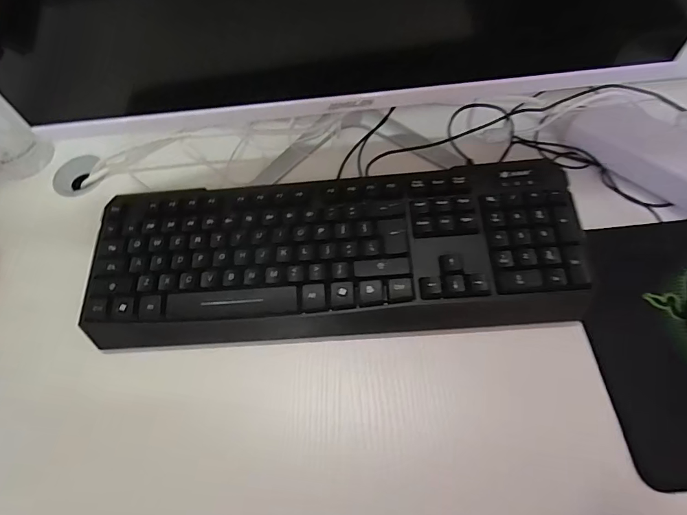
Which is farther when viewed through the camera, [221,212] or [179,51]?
[179,51]

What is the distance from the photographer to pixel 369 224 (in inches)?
14.88

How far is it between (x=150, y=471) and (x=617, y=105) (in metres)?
0.57

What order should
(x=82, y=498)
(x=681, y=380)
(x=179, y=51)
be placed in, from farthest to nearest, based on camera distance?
(x=179, y=51) → (x=82, y=498) → (x=681, y=380)

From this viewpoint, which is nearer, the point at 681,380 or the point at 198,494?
the point at 681,380

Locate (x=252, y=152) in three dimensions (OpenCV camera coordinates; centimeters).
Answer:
(-10.1, -11.7, 47.2)

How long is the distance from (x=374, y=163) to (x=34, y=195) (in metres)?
0.37

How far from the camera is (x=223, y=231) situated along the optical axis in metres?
0.39

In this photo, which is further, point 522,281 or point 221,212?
point 221,212

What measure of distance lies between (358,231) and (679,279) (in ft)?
0.90

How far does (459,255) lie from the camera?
0.36m

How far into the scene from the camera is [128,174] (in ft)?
1.53

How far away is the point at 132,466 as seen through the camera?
0.39 m

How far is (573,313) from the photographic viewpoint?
1.122ft

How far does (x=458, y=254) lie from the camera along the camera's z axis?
0.36 m

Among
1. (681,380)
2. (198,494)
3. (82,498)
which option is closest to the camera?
(681,380)

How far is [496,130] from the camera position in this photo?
436mm

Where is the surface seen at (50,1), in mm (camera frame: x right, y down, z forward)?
(-378, -330, 547)

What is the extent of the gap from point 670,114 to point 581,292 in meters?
0.23

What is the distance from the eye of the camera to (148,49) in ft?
2.27

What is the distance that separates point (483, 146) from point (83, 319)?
1.342ft

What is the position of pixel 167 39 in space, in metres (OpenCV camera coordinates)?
(-0.293, -0.364, 0.709)

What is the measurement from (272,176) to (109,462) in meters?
0.31
